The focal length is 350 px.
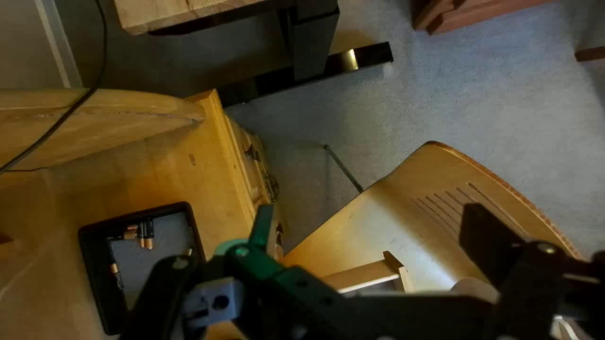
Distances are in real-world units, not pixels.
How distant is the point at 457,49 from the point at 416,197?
2.623 ft

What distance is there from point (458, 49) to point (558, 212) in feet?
2.455

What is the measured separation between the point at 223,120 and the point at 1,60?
2.175ft

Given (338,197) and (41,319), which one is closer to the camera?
(41,319)

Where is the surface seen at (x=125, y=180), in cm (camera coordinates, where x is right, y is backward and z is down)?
(-29.4, -57.0, 1.3)

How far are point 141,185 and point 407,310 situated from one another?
0.563 meters

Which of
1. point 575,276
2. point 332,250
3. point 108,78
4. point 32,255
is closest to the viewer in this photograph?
point 575,276

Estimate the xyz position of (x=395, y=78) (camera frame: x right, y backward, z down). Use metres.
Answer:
(0.343, -1.313, -0.356)

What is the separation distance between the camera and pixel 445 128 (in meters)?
1.330

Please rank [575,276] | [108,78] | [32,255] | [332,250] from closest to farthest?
[575,276] < [32,255] < [332,250] < [108,78]

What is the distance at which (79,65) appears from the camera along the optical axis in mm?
1268

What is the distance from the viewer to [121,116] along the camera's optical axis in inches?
16.49

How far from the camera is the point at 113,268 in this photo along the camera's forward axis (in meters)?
0.560

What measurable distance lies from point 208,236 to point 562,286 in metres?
0.538

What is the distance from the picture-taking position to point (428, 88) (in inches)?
51.91

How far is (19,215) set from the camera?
0.564 m

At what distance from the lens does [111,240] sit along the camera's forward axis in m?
0.559

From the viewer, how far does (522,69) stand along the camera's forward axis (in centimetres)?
132.6

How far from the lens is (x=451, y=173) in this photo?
0.598 metres

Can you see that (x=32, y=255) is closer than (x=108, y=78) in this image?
Yes

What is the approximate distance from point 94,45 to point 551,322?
1.536m

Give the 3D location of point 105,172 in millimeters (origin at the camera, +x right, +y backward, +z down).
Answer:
(-327, -569, 0)
